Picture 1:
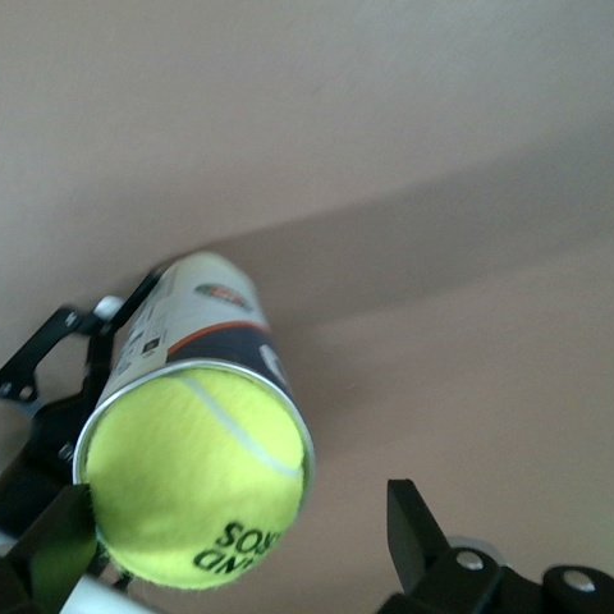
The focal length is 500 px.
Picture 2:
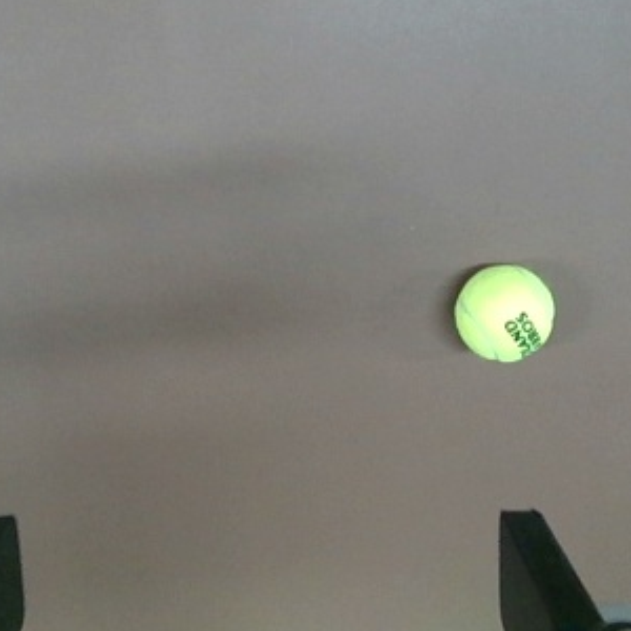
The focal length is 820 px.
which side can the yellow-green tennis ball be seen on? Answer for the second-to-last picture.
left

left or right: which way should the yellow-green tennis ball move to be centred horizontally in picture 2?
left

